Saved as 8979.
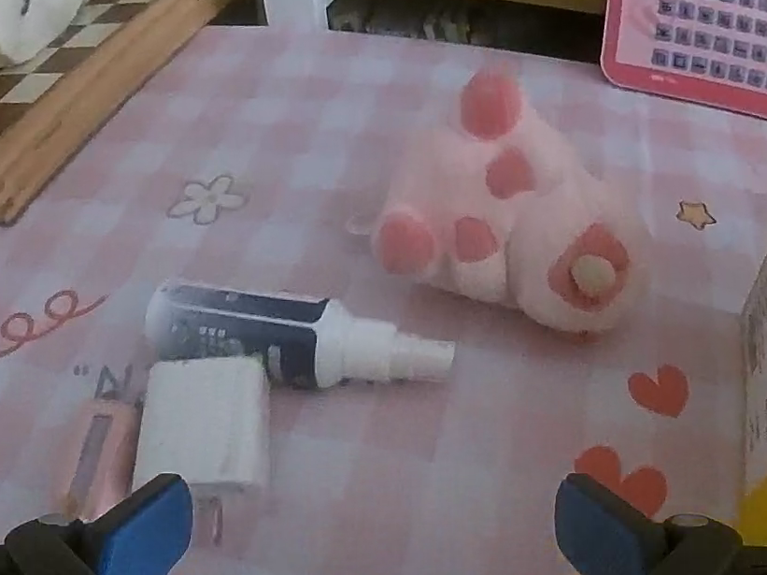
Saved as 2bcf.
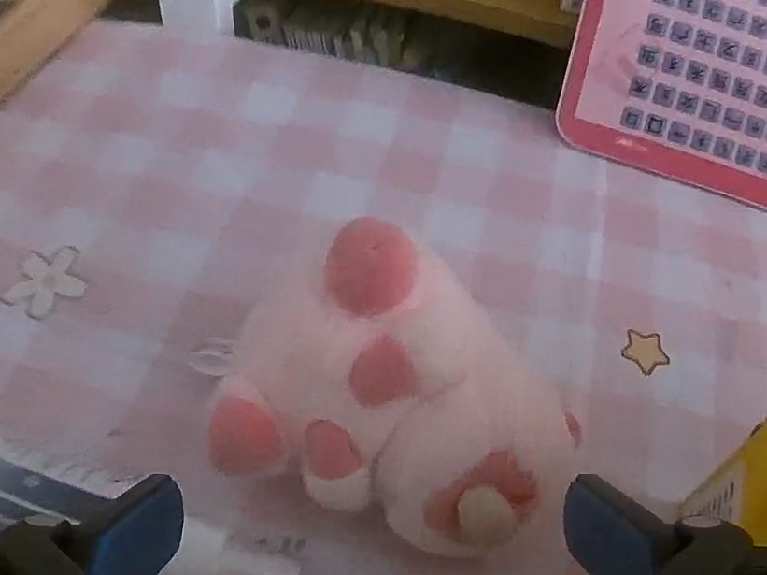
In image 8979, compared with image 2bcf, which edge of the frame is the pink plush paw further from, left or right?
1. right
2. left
2
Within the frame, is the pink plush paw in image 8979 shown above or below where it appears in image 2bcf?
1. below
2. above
2
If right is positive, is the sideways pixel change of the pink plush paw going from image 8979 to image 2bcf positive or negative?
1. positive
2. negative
2
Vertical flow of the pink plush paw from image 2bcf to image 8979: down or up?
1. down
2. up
2
